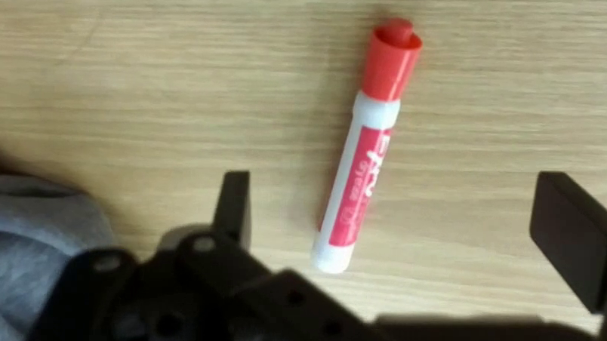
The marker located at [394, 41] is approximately 17 millimeters in width.
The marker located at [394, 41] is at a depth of 195 millimeters.
